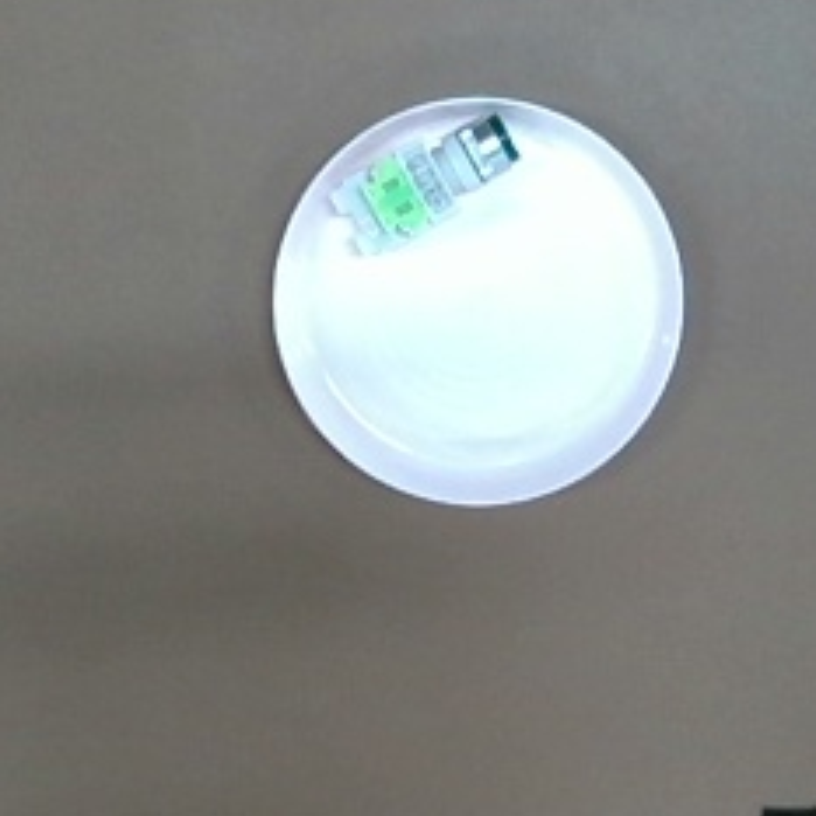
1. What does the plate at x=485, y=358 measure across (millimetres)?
184 millimetres
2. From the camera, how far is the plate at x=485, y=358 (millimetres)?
629 millimetres
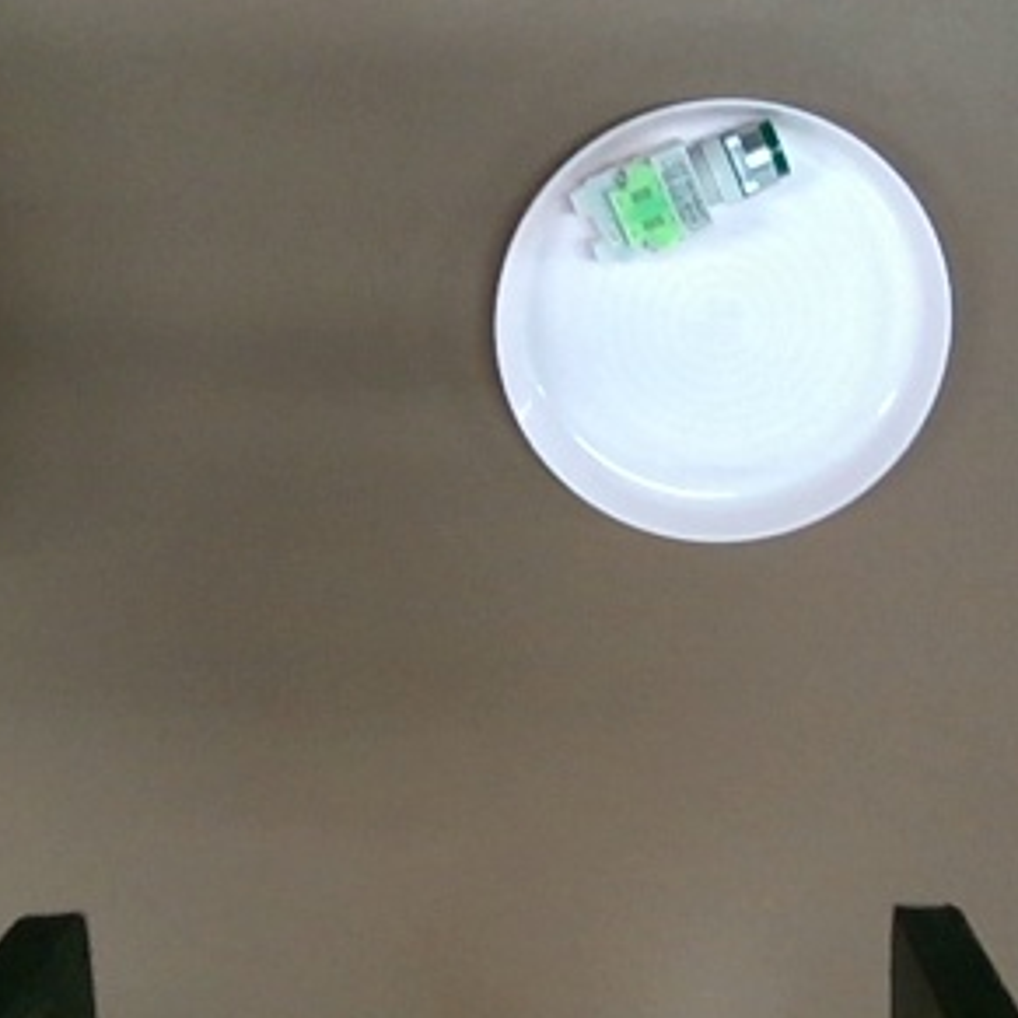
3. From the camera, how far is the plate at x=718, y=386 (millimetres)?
574 millimetres
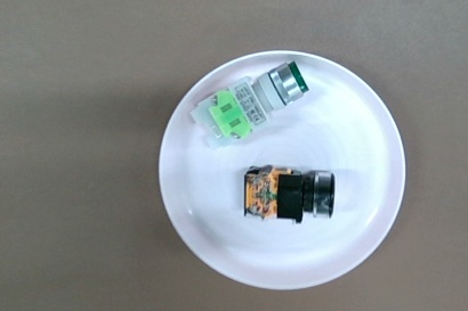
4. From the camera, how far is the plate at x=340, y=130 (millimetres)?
338 millimetres
